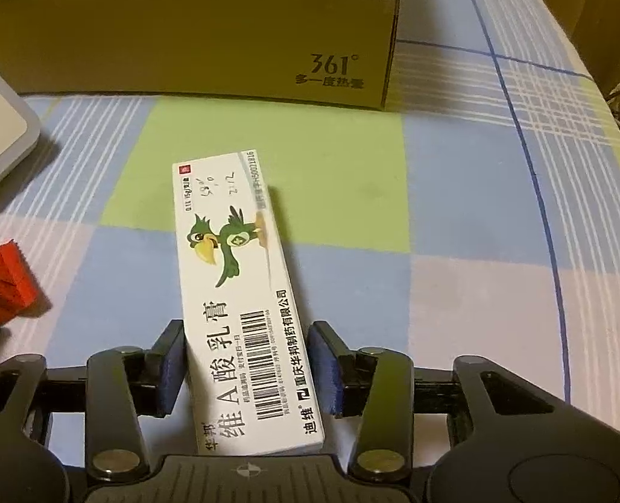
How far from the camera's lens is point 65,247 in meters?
0.19

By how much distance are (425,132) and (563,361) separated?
14.0 cm

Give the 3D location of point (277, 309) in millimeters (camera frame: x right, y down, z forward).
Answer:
(-10, 18, 138)

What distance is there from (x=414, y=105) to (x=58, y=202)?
20.7cm

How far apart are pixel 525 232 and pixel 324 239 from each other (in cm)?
10.1

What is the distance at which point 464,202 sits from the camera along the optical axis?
8.42 inches

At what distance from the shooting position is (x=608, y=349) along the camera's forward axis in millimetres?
171

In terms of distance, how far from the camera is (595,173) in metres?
0.23

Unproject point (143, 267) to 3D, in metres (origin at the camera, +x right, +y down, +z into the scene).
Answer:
(-0.073, 0.008, 0.189)

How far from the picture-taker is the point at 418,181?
0.722 ft

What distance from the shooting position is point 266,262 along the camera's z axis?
14.6cm

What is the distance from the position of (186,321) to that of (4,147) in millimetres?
159

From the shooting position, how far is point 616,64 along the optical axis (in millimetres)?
726

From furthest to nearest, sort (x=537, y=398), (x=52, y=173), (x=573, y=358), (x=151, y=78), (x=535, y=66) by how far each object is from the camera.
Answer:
1. (x=535, y=66)
2. (x=151, y=78)
3. (x=52, y=173)
4. (x=573, y=358)
5. (x=537, y=398)

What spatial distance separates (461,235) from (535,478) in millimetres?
161

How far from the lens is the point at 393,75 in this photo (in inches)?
10.44

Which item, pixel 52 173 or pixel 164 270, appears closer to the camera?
pixel 164 270

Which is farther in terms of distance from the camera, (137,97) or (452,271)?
(137,97)

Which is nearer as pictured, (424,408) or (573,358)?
(424,408)

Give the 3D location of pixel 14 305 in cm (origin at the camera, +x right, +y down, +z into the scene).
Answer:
(-12.7, 2.6, 16.4)

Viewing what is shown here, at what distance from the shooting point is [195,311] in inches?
5.37

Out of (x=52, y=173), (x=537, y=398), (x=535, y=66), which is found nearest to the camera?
(x=537, y=398)
